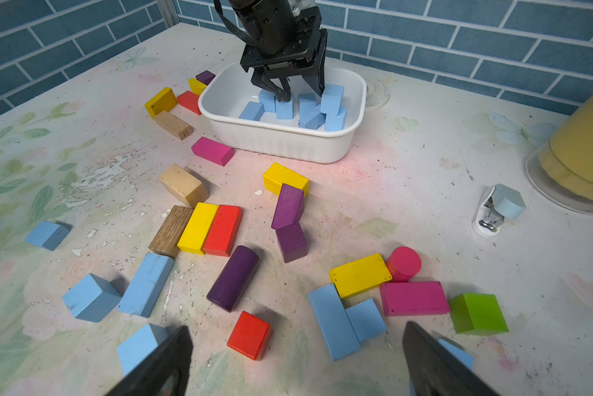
axial distance tip to the yellow block at <359, 275> ... 5 inches
the white tub at <274, 136> depth (from camera) ... 13 inches
the white tub at <274, 136> left-right relation to gripper ... left
vertical error from the gripper axis to the white tub at <274, 136>, wrist view ... up: 1 inch
sideways move to the yellow block at <359, 275> ... right: 3 inches
side shift to align with the blue block at <138, 301> ... left: 6 inches
the blue block at <138, 301> z-depth ... 9 inches
